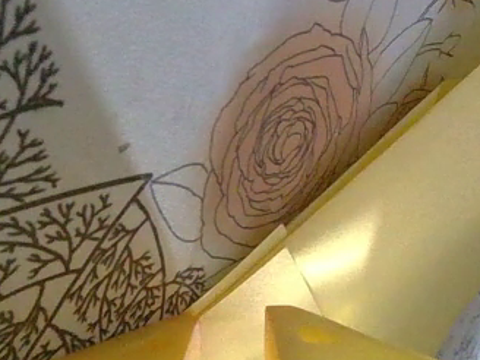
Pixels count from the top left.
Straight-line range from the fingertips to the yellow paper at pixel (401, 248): 47 millimetres.
